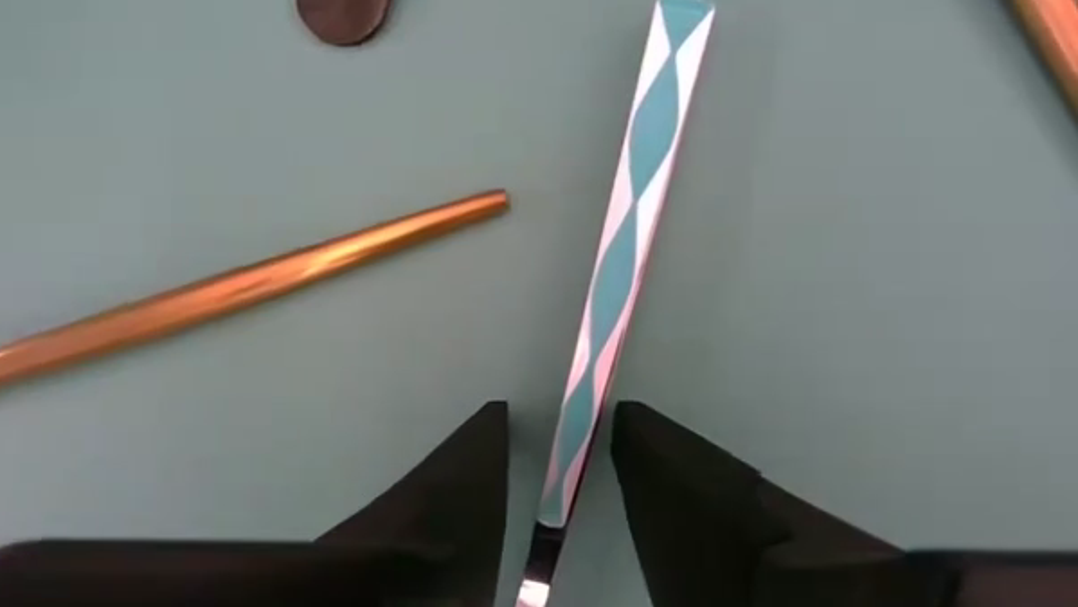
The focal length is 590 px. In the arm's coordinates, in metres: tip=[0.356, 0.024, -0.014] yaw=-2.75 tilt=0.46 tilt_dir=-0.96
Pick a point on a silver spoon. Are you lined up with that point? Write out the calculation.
Silver spoon: at (619, 280)
Spot straight below the gripper: (561, 425)
Offset right in the picture ≈ 0.011 m
Offset up in the picture ≈ 0.026 m
Picture right, in the arm's axes = (cos(yaw), sin(yaw)) = (cos(-2.75), sin(-2.75)) = (-0.924, -0.382)
Picture up, in the arm's axes = (-sin(yaw), cos(yaw)) = (0.382, -0.924)
Move = offset right × picture right + offset up × picture up = 0.011 × (-0.924, -0.382) + 0.026 × (0.382, -0.924) = (0.000, -0.028) m
New position = tip + move = (0.356, 0.024) + (0.000, -0.028) = (0.356, -0.004) m
Distance to move = √(0.000² + (-0.028)²) = 0.028 m
Lined up (within 0.02 m)? 0.028 ≥ 0.02, so no
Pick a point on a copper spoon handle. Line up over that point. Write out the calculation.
Copper spoon handle: at (213, 303)
Spot straight below the gripper: (561, 425)
Offset right in the picture ≈ -0.064 m
Offset up in the picture ≈ 0.023 m
Picture right, in the arm's axes = (cos(yaw), sin(yaw)) = (cos(-2.75), sin(-2.75)) = (-0.924, -0.382)
Picture up, in the arm's axes = (-sin(yaw), cos(yaw)) = (0.382, -0.924)
Move = offset right × picture right + offset up × picture up = -0.064 × (-0.924, -0.382) + 0.023 × (0.382, -0.924) = (0.068, 0.003) m
New position = tip + move = (0.356, 0.024) + (0.068, 0.003) = (0.424, 0.027) m
Distance to move = √(0.068² + 0.003²) = 0.068 m
Lined up before moving (within 0.02 m)? 0.068 ≥ 0.02, so no
